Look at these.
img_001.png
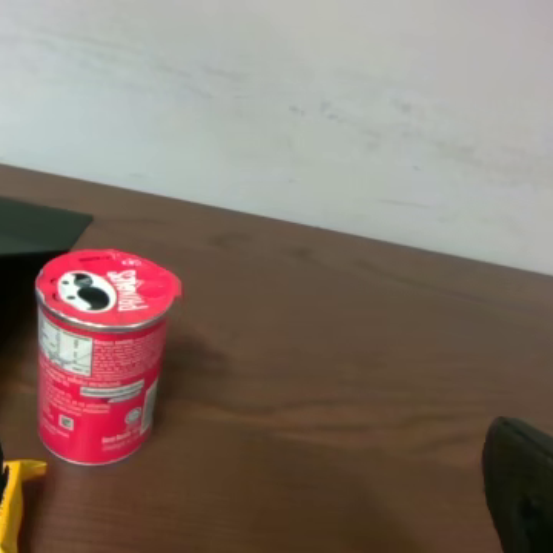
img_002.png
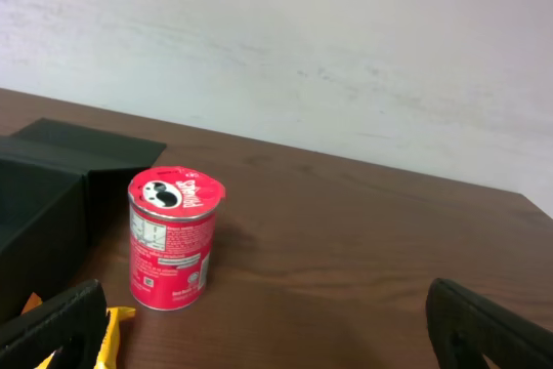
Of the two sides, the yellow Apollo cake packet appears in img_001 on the left.
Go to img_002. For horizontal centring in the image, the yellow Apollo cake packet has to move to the right.
